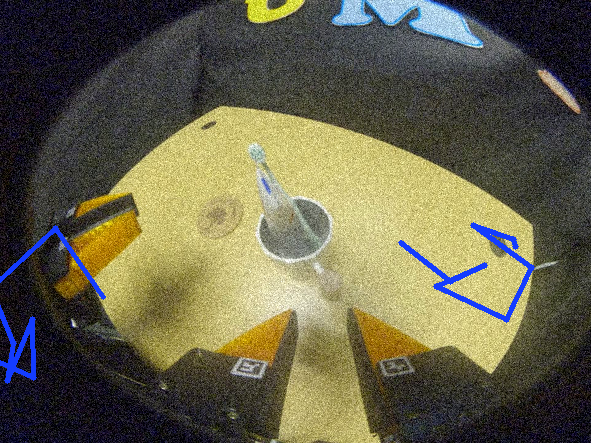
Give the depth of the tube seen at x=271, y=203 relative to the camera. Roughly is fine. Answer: 15 centimeters from the camera.
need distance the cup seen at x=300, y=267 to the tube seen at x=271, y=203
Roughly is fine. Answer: They're about 8 centimeters apart.
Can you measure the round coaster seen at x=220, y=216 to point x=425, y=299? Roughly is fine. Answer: Best guess: 37 centimeters.
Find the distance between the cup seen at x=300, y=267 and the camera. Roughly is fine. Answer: Roughly 19 centimeters.
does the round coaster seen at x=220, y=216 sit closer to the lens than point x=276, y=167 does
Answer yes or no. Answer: yes
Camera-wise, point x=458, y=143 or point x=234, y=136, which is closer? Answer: The nearer one is point x=458, y=143.
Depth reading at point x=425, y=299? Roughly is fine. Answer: About 21 centimeters.
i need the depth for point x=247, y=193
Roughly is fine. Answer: Around 37 centimeters.
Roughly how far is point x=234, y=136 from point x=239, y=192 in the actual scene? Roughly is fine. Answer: Best guess: 25 centimeters.
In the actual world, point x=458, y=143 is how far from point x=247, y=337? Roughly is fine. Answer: Somewhere around 52 centimeters.
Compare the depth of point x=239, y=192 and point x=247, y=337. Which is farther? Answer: It's point x=239, y=192.
